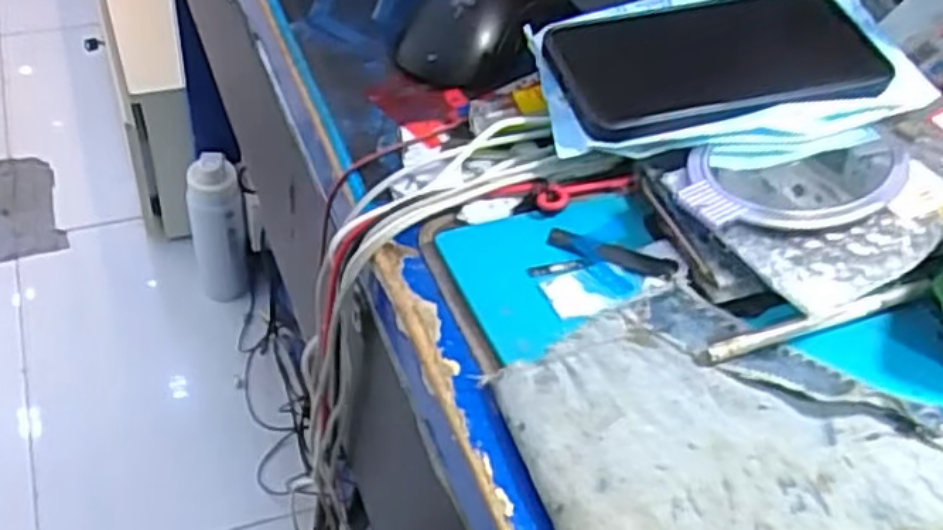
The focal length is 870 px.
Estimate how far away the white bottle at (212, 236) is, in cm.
132.7
